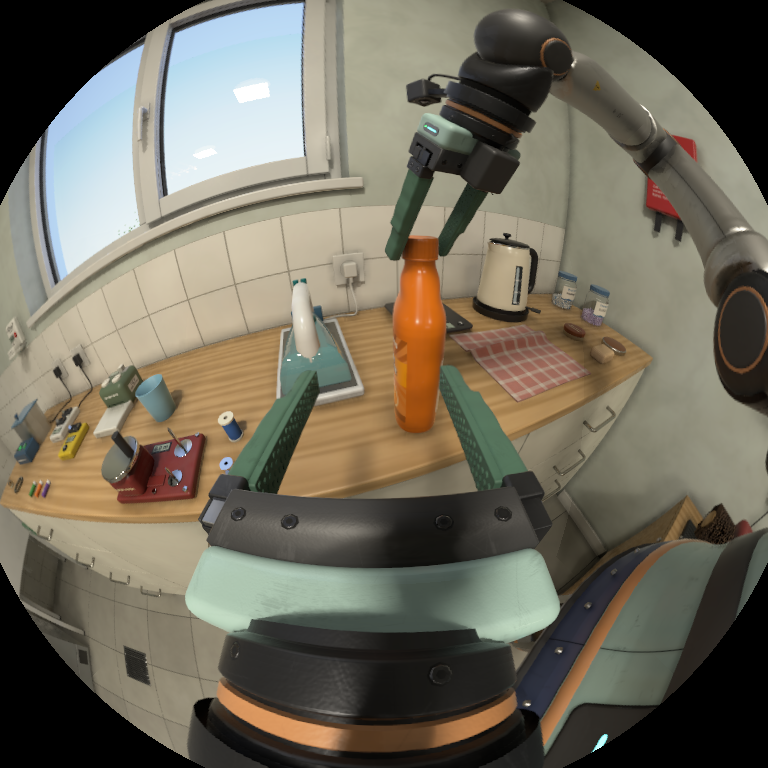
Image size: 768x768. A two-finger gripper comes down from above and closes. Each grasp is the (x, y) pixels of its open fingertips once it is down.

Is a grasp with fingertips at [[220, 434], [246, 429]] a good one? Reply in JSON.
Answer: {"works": true}

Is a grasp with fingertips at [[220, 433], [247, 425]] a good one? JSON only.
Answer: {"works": true}

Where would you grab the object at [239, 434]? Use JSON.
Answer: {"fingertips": [[221, 439], [245, 423]]}

